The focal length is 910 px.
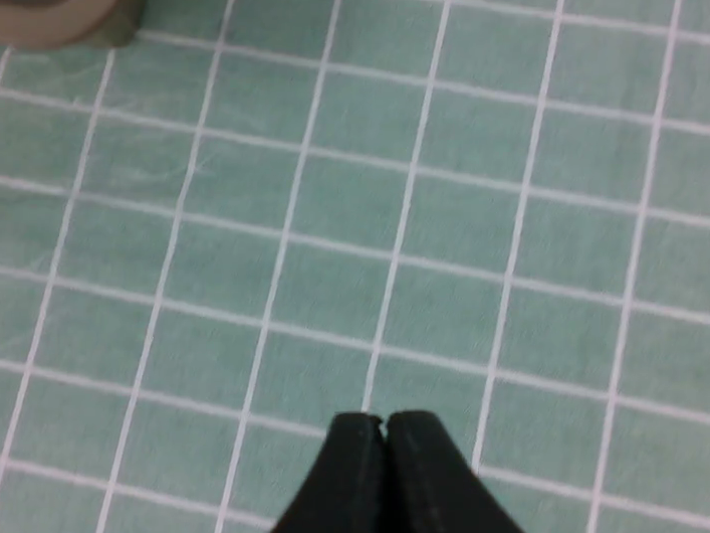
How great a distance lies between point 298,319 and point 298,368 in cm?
2.1

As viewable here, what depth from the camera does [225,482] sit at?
0.380m

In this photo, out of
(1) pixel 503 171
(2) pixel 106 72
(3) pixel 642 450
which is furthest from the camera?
(2) pixel 106 72

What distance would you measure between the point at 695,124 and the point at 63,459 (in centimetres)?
30.2

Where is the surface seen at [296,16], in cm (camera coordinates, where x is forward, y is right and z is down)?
(40.9, -2.6, -11.3)

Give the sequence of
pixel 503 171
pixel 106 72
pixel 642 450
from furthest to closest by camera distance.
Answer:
pixel 106 72 → pixel 503 171 → pixel 642 450

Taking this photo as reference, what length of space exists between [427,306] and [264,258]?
0.240 feet

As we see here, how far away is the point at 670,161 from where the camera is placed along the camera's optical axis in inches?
15.07

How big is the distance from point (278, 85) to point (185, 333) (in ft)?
0.383

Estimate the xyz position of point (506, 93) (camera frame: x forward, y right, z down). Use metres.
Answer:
(0.394, 0.066, -0.075)

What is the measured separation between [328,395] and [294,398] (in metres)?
0.014

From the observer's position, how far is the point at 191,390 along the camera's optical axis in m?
0.387

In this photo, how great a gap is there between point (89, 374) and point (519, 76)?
0.741 ft

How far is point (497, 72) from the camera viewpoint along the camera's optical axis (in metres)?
0.396

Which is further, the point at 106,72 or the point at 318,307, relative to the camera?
the point at 106,72

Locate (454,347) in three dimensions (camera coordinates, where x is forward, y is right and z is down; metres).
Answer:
(0.379, 0.041, 0.034)

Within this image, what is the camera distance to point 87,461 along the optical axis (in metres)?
0.387

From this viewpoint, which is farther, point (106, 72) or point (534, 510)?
point (106, 72)

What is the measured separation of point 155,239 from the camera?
0.400 meters

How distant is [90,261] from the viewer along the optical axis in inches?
15.78

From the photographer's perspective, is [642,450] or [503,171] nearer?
[642,450]

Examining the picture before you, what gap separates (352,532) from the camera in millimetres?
86

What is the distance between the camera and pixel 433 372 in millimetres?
378
